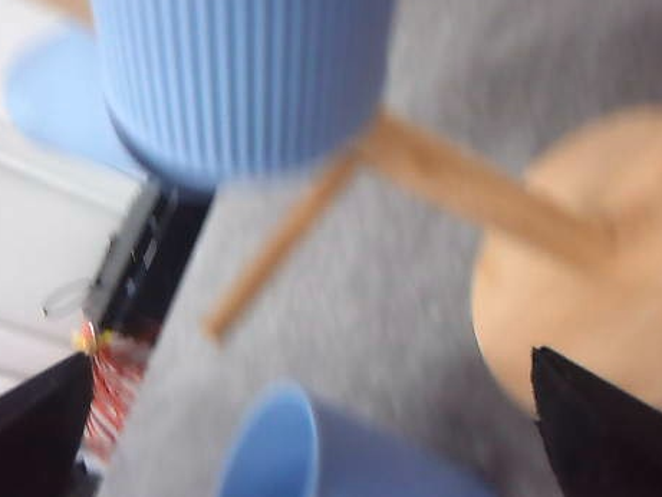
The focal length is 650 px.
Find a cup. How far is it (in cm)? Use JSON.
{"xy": [320, 487], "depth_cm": 22.6}
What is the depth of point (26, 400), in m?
0.103
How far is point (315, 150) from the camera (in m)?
0.168
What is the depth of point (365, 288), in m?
0.475
